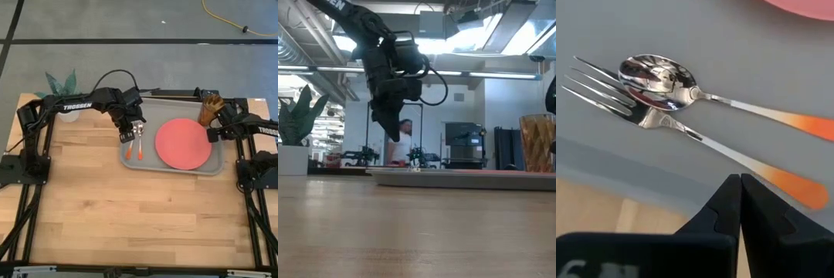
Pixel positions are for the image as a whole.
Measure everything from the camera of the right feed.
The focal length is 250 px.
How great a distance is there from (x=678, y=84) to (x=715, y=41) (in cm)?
4.3

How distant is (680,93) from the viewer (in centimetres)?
18.1

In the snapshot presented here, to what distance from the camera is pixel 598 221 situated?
18.2 centimetres

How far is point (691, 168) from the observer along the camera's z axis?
18.4 cm

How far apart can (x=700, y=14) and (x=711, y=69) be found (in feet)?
0.13

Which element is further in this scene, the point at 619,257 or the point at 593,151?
the point at 593,151

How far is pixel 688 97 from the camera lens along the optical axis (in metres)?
0.18

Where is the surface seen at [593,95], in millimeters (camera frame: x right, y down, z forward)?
(-69, -30, 178)

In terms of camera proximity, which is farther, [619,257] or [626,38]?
[626,38]

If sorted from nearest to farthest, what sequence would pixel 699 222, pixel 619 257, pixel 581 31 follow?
pixel 619 257 < pixel 699 222 < pixel 581 31

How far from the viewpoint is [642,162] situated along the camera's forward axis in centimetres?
18.1

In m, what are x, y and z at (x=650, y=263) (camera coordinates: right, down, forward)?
(-0.006, 0.018, 0.036)

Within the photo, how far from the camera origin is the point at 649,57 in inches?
7.09

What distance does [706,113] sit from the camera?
0.608 ft

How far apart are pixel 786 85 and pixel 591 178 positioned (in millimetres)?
157

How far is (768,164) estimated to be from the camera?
0.620 ft

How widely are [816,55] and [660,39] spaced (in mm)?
120

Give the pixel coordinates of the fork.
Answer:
(690, 135)
